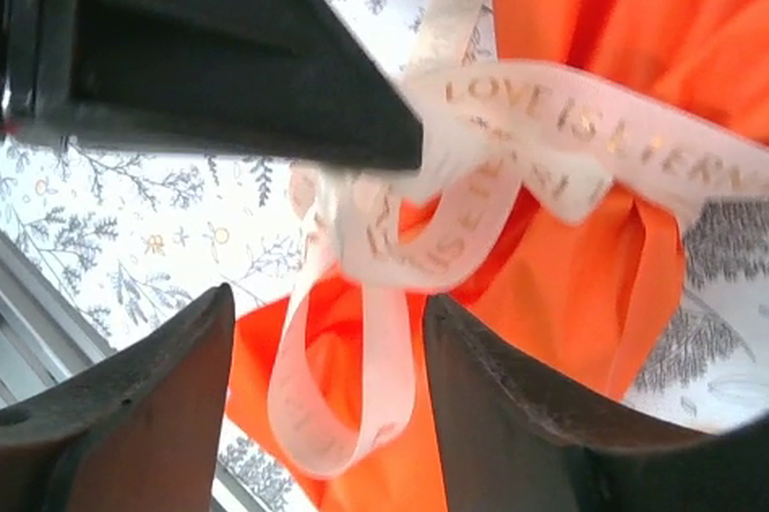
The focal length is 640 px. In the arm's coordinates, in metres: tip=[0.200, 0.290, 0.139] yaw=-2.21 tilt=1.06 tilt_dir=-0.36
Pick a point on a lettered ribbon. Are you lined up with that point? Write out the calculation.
Lettered ribbon: pixel (549, 128)
Going straight down, the gripper lands at: (383, 306)
Offset right in the picture ≈ 0.043 m
Offset up in the picture ≈ 0.052 m
Picture right, in the arm's axes = (cos(yaw), sin(yaw)) = (cos(-2.21), sin(-2.21)) = (-0.597, -0.803)
Picture up, in the arm's axes = (-sin(yaw), cos(yaw)) = (0.803, -0.597)
Move = offset right * picture right + offset up * picture up = 0.043 * (-0.597, -0.803) + 0.052 * (0.803, -0.597) = (0.016, -0.066) m
Goal = tip + move = (0.200, 0.290) + (0.016, -0.066) = (0.216, 0.224) m
Length of the move = sqrt(0.016^2 + (-0.066)^2) = 0.068 m
Lined up (within 0.02 m)? 0.068 >= 0.02, so no
